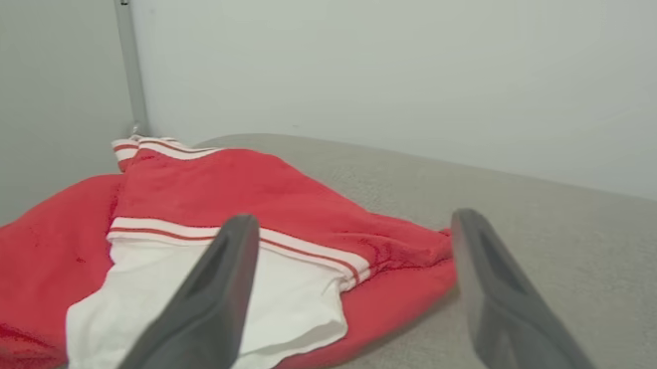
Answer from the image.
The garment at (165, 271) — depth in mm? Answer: Around 283mm
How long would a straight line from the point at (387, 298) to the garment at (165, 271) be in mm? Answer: Around 126mm
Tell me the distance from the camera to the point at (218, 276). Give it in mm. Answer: Around 89mm
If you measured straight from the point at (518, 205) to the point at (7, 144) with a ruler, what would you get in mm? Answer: Around 634mm
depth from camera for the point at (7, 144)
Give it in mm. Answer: Around 661mm
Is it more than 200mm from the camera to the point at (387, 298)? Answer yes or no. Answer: Yes
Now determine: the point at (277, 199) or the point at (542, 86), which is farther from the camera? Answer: The point at (542, 86)
